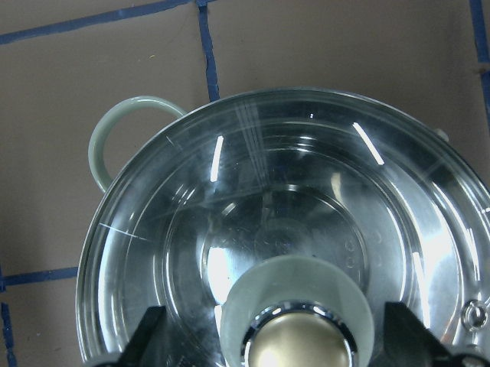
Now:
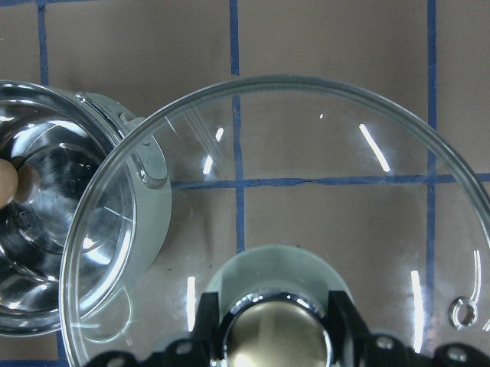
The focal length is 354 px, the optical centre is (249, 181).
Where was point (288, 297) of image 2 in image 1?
moved
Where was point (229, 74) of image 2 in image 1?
[475, 63]
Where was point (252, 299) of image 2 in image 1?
moved
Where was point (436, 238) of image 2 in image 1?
out of view
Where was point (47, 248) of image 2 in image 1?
hidden
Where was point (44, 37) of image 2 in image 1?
[209, 46]
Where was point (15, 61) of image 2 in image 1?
[173, 82]
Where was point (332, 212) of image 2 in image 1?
out of view
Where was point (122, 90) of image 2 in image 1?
hidden
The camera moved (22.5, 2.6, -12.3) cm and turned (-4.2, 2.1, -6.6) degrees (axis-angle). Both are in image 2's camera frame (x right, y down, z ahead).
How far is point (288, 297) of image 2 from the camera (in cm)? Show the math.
In image 1: it moved, so can't triangulate
Depth by eye ≈ 14.1 cm
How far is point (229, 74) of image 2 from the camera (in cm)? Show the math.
In image 1: (475, 63)
Lens distortion: small
Corrected for the turn = (475, 63) rotated by (4.2, -2.1, 6.6) degrees = (476, 63)
Disparity in x = 476 - 229 = 247 px
Pixels from centre = 476 - 249 = 227 px
Depth = (focal length · move right - pixels from centre · move ahead) / disparity = (354 · 22.5 - 227 · (-12.3)) / 247 = (7965 - (-2792.1)) / 247 = 10757.1 / 247 = 43.6 cm
